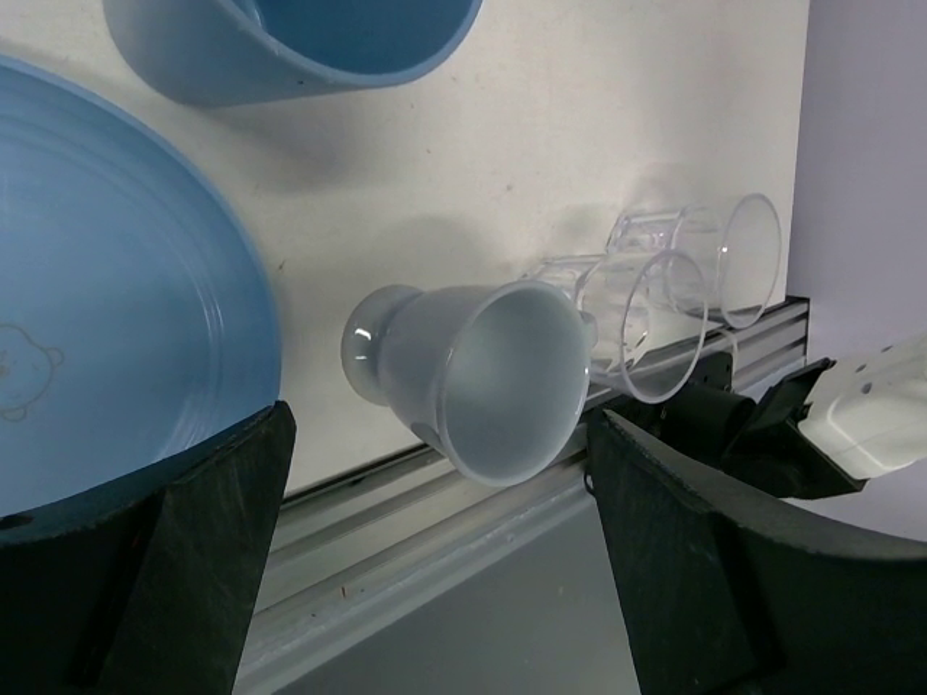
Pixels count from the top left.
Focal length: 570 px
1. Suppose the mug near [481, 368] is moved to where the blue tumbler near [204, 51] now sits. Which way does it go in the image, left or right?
left
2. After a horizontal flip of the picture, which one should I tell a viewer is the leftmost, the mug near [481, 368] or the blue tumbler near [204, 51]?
the mug
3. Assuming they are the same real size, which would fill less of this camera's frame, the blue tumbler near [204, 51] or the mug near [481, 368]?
the mug
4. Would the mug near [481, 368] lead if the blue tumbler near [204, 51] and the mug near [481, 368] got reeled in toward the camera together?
no
